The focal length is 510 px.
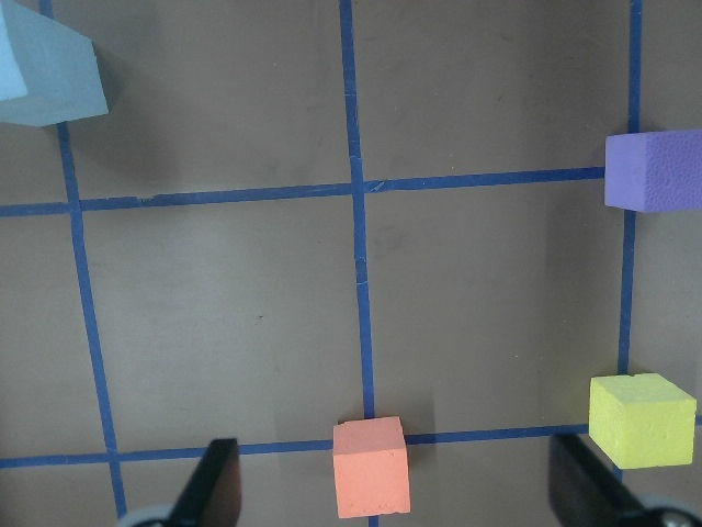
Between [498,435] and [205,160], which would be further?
[498,435]

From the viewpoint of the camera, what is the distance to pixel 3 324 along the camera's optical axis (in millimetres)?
457

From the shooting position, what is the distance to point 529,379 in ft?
1.548

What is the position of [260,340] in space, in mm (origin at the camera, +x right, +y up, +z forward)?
(-84, -70, 462)

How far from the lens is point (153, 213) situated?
440 millimetres

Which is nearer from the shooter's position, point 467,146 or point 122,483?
point 467,146

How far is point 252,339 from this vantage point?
0.462 metres

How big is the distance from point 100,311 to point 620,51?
1.631 feet

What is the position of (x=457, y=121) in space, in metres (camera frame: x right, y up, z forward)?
(0.088, 0.119, 0.427)

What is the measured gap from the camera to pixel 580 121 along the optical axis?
42.9 cm

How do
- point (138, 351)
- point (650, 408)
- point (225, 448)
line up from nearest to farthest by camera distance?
point (225, 448)
point (650, 408)
point (138, 351)

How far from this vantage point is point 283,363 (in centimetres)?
46.7

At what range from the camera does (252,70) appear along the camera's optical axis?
41.8 cm

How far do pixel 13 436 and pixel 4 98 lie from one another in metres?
0.327

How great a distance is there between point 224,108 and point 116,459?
0.341 metres

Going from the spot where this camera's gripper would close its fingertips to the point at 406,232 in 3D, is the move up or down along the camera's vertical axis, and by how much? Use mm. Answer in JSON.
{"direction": "up", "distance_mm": 85}

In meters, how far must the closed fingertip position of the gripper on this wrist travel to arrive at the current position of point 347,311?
0.299

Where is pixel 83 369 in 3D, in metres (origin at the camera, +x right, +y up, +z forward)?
(-0.246, -0.097, 0.466)

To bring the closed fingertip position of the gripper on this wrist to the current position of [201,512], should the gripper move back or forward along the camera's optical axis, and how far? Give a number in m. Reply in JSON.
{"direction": "back", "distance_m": 0.049}

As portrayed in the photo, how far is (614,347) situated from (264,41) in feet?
1.337

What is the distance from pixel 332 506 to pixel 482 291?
253mm

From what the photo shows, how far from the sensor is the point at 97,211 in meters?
0.439

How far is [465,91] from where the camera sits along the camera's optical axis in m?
0.423

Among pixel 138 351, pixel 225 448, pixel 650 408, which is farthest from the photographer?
pixel 138 351

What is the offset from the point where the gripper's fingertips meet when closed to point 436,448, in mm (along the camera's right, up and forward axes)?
(67, -118, 323)

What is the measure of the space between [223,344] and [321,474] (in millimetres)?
158
